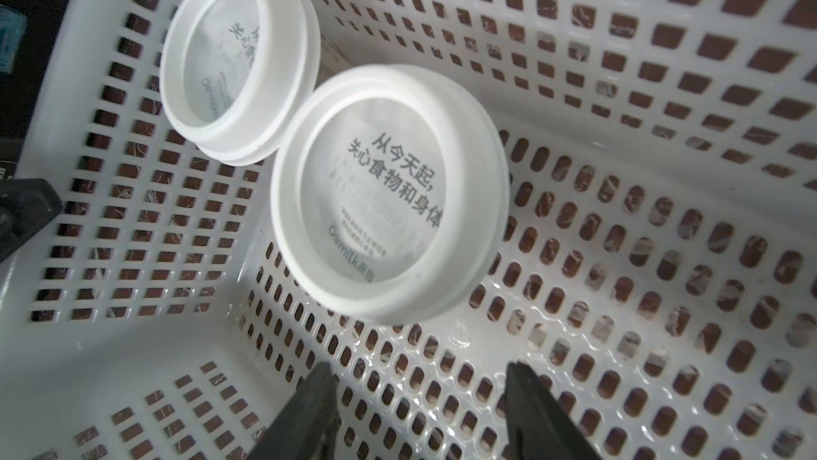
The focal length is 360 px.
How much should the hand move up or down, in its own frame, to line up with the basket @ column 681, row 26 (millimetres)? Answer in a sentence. The up/down offset of the basket @ column 681, row 26 from the tool axis, in the gripper's frame, is 80 millimetres up.
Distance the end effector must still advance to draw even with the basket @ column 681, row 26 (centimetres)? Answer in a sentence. The basket @ column 681, row 26 lies ahead of the gripper tips, along the gripper axis, by 3.1 centimetres.
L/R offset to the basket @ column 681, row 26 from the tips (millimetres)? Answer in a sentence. Taken left-right from the claw, the basket @ column 681, row 26 is located 64 millimetres to the right.
